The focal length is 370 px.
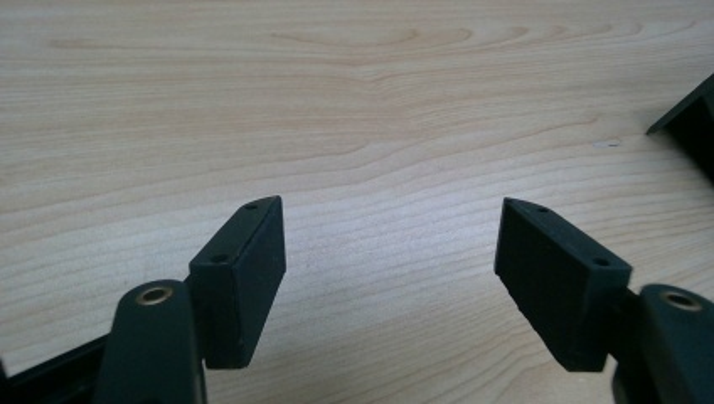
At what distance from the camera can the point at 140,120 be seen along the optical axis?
0.177 metres

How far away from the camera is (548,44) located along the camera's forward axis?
269 mm

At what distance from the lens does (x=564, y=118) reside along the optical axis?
22.9cm

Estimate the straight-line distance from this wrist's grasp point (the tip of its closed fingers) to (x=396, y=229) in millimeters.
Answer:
59

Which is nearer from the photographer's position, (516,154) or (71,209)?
(71,209)

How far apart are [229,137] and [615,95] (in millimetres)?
255

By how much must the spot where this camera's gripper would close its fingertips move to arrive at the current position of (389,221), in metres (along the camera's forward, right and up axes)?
(0.060, 0.006, -0.003)

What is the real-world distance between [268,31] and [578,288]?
0.224 meters

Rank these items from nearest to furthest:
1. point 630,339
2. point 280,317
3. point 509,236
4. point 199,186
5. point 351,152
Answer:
point 630,339 < point 509,236 < point 280,317 < point 199,186 < point 351,152

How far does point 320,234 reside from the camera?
0.536 ft

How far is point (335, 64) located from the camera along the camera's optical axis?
22.2 centimetres

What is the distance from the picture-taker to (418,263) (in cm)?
16.4

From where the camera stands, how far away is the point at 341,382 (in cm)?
13.4

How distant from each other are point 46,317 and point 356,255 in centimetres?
11.6

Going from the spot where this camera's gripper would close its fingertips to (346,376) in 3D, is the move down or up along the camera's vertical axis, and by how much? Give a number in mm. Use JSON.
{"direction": "down", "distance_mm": 59}

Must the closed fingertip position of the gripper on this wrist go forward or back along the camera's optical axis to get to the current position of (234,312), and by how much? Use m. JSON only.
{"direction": "back", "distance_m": 0.044}

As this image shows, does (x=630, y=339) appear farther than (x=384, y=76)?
No

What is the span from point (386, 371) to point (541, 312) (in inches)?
3.05

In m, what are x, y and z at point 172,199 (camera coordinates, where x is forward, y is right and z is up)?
(0.159, -0.080, 0.001)

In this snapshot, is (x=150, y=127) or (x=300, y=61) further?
(x=300, y=61)

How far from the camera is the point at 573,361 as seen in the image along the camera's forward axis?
71 millimetres

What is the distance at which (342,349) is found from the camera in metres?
0.141

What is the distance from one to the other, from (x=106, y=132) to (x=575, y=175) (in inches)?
9.63

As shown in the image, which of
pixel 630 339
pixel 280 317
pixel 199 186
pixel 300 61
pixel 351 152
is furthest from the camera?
pixel 300 61

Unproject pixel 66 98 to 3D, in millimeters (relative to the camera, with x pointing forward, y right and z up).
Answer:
(176, -140, 50)

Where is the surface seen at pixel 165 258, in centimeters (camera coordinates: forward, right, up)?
(14.6, -7.6, -2.3)

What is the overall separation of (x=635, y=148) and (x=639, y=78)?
0.256 feet
